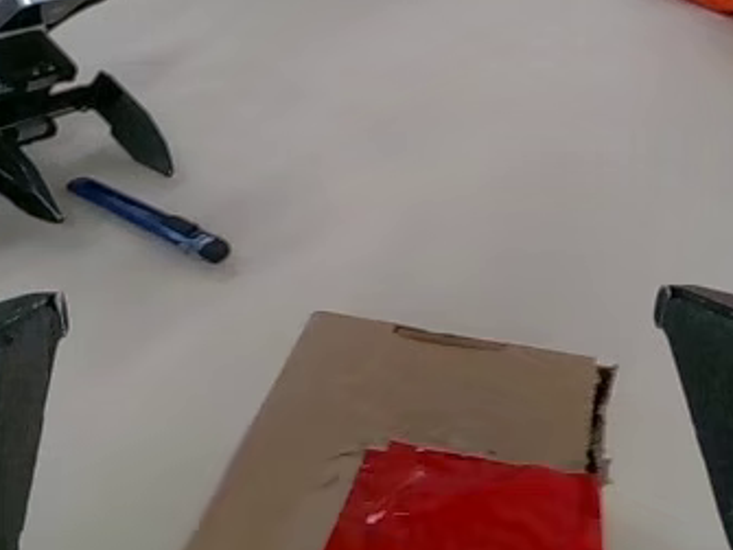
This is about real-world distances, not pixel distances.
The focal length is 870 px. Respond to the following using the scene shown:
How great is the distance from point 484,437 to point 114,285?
9.00 inches

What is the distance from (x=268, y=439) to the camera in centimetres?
21.5

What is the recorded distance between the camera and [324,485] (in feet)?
0.662

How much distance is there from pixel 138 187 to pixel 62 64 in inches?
2.94

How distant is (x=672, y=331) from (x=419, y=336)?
0.141 meters

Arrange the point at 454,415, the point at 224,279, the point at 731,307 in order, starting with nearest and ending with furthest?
the point at 731,307 < the point at 454,415 < the point at 224,279

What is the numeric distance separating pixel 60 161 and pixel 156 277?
0.136 m

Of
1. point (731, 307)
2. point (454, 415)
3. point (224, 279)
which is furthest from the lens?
point (224, 279)

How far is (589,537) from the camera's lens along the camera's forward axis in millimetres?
184

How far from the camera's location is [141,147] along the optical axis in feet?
1.495

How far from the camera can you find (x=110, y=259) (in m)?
0.406

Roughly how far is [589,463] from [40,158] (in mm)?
385

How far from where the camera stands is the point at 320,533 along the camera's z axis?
7.51 inches

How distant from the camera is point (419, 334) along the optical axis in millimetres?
245

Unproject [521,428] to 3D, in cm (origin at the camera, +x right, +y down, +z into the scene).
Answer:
(3.7, 3.7, 21.2)

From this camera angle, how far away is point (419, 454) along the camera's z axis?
0.681ft

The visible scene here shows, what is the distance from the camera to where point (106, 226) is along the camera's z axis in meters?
0.429

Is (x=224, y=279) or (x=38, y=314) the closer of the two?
(x=38, y=314)

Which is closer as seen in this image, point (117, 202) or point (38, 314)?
point (38, 314)

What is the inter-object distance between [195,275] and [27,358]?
303 millimetres

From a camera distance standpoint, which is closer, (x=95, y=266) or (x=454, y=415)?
(x=454, y=415)

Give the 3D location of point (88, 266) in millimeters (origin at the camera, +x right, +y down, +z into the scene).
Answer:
(-131, -4, 401)

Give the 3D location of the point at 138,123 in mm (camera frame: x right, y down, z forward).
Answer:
(-122, -81, 454)
